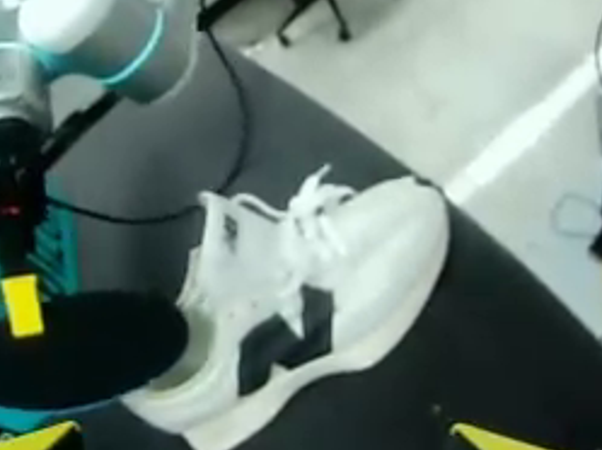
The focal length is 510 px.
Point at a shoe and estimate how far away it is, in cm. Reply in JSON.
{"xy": [305, 291], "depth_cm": 35.3}
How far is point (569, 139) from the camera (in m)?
1.246
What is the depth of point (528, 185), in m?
1.244
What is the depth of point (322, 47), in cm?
226.5
